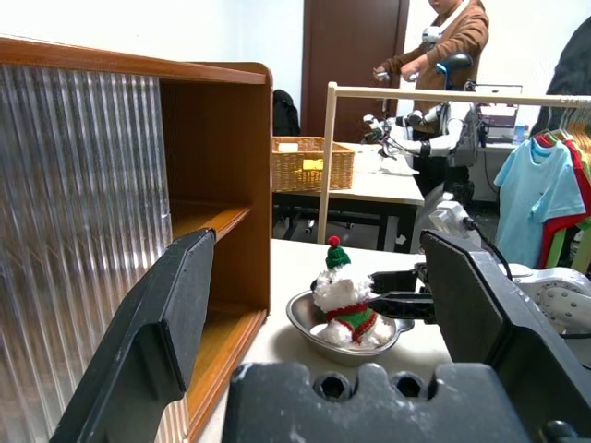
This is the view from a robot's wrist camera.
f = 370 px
Q: Estimate depth: the wicker basket at 312,161.
A: Somewhere near 123.1 centimeters.
Q: How long would a straight line from pixel 161,366 to the wicker basket at 312,161 be?
A: I get 118.5 centimeters.
Q: What's the z-distance of pixel 376,257 from the camera?
A: About 73.2 centimeters.
Q: I need to know: is pixel 244,146 over 59 centimeters from the camera?
A: nope
Q: Please report how much more distance separates the camera from pixel 133,188 than from pixel 18,396.
A: Estimated 6.4 centimeters.
Q: Estimate the distance between the camera and pixel 560,284.
A: Maybe 41.1 centimeters.
Q: Is pixel 161,366 more in the foreground than pixel 114,244?
A: yep
